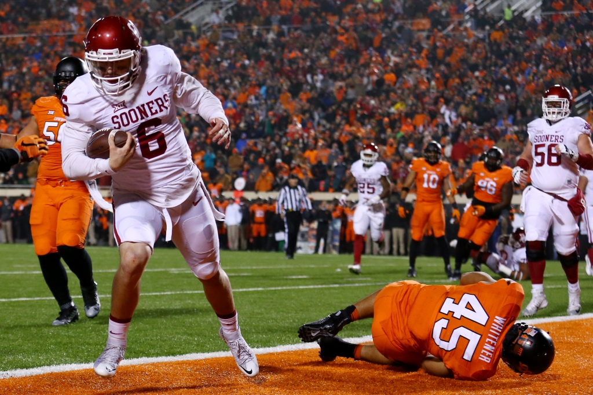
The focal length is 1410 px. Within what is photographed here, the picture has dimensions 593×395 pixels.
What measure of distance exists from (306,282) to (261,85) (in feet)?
82.5

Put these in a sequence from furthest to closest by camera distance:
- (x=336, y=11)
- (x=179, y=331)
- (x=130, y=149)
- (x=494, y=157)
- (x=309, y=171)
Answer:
(x=336, y=11), (x=309, y=171), (x=494, y=157), (x=179, y=331), (x=130, y=149)

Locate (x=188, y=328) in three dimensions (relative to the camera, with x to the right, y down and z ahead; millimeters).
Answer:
(-793, 959, 10375)

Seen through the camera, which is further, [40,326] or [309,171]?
[309,171]

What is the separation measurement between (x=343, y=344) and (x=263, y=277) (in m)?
10.6

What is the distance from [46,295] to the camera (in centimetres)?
1414

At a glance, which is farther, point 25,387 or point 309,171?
point 309,171

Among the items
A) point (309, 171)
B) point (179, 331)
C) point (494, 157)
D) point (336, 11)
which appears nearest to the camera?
point (179, 331)

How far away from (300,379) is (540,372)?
1214 mm

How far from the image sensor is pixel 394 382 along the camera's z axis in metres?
6.96

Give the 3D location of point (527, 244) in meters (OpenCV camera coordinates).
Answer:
(2.01, 0.41, 12.30)

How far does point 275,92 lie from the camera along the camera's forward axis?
41.1 metres

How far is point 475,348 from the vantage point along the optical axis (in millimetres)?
6531

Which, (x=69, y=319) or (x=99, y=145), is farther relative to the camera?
(x=69, y=319)

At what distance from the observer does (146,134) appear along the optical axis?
6.82 metres

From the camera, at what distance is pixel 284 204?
2744 centimetres

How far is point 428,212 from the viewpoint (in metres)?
19.9

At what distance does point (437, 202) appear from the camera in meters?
19.9

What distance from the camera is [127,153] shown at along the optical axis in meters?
6.23

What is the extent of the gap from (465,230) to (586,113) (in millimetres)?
15518

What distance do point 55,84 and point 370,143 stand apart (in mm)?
12745

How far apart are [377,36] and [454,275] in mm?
24485

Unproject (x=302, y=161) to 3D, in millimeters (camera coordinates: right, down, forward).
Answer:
(132, -866, 33781)
